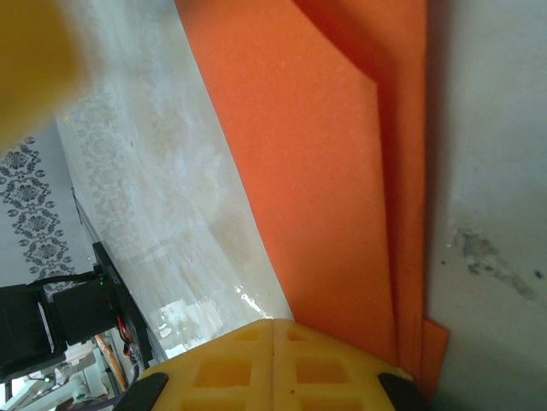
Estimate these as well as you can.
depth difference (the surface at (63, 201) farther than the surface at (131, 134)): 43 cm
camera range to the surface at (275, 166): 8 cm
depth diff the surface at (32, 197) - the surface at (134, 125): 41 cm
